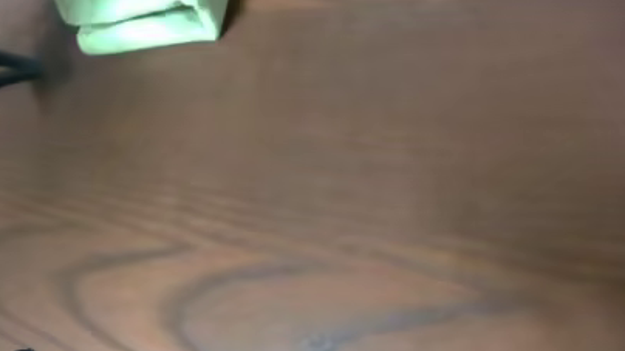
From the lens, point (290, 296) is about 276 millimeters away.
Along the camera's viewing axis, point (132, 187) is 348 millimeters out.
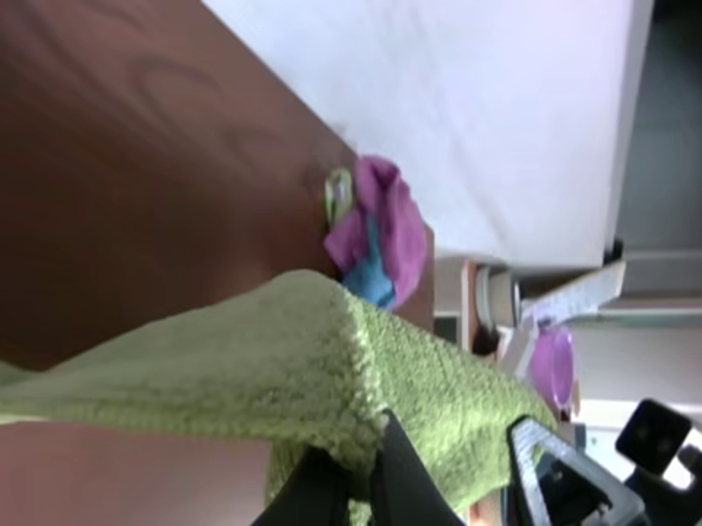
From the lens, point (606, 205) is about 972 millimeters away.
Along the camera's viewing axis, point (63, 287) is 297 millimeters out.
